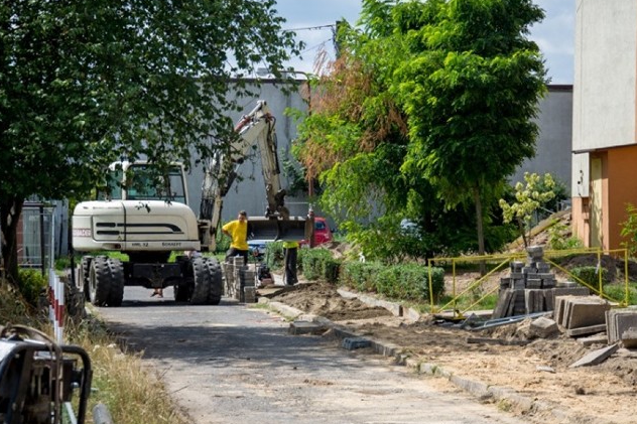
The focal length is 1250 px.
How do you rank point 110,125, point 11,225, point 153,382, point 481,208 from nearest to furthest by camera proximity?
point 153,382 < point 110,125 < point 11,225 < point 481,208

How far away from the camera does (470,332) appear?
66.0ft

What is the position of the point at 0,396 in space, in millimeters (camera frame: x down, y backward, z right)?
(993, -6732, -1711)

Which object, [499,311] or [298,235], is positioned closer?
[499,311]

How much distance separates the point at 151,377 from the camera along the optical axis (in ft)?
46.8

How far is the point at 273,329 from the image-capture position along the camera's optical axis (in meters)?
22.6

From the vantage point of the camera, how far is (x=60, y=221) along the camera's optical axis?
3670 centimetres

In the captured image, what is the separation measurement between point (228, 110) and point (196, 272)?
7496 millimetres

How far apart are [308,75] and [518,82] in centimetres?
828

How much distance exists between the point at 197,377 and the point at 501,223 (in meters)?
22.4

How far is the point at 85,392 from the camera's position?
7.15 meters

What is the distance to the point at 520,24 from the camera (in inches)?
1196

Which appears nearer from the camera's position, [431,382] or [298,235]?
[431,382]

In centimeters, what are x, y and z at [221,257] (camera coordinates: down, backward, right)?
(171, -4716, -368)

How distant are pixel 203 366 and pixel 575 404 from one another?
233 inches

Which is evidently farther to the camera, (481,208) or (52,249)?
(481,208)

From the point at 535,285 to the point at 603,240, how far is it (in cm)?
1219

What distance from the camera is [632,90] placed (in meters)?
34.0

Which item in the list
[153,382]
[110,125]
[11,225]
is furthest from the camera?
[11,225]

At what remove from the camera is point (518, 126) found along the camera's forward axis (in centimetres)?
2926

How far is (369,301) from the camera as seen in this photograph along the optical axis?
88.2ft

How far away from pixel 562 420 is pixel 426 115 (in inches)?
716

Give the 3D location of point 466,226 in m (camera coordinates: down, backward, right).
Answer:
(0.37, -32.61, 3.87)
